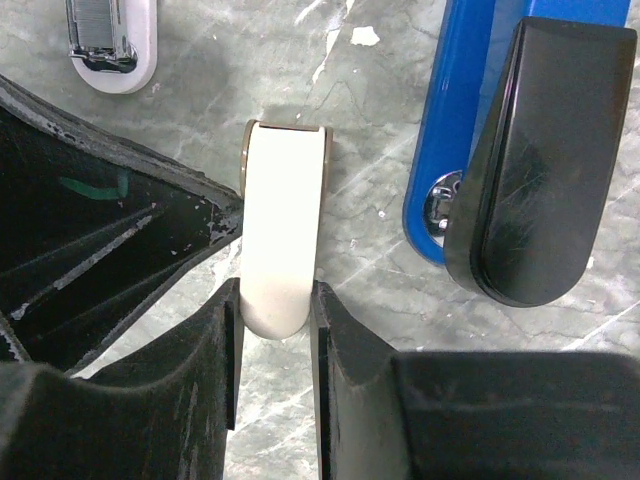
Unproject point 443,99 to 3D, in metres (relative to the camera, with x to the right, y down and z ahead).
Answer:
(0.039, -0.045, 0.140)

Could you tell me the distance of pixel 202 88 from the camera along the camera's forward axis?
14.8cm

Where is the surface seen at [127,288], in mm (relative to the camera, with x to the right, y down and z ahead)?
(-54, 14, 118)

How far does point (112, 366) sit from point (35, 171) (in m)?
0.044

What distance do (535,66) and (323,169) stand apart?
60 millimetres

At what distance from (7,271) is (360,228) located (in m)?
0.110

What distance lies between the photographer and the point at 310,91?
14.8cm

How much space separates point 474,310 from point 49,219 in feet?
0.478

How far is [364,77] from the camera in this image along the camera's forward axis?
14.6 centimetres

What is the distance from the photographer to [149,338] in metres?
0.177

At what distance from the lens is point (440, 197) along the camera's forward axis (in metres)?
0.148

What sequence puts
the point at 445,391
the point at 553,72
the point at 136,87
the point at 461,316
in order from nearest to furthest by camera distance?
the point at 445,391 < the point at 553,72 < the point at 136,87 < the point at 461,316

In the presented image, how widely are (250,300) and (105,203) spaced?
49 mm

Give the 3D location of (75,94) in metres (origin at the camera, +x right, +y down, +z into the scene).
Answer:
(-0.088, -0.052, 0.149)

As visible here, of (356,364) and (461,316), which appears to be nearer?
(356,364)

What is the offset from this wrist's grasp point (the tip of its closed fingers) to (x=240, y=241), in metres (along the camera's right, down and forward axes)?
(-0.016, -0.017, 0.015)

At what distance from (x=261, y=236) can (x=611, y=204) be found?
0.407ft

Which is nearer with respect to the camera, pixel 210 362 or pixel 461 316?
pixel 210 362

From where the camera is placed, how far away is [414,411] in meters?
0.033

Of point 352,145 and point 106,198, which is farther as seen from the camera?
point 352,145

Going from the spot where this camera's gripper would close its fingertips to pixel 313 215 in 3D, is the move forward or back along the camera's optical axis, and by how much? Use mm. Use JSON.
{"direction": "back", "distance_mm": 23}

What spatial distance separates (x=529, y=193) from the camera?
9.7 cm

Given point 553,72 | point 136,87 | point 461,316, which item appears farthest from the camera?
point 461,316

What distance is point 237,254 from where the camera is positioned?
0.165 metres

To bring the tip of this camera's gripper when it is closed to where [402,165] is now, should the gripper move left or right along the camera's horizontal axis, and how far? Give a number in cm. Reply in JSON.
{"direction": "right", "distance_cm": 4.3}

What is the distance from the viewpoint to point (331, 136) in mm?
150

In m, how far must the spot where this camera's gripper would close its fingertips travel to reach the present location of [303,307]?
0.021
